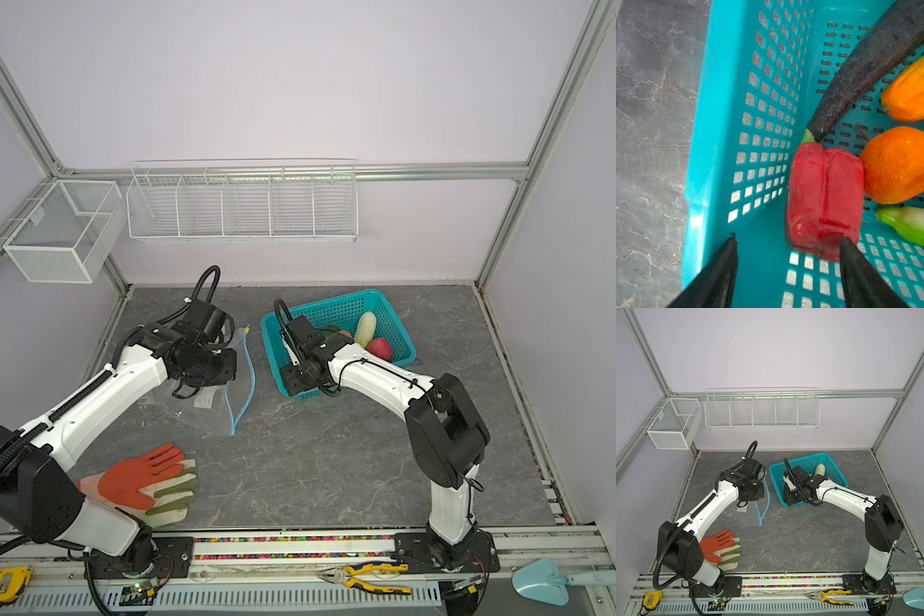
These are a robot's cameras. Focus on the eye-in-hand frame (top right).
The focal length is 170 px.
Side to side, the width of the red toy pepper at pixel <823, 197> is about 47 millimeters.
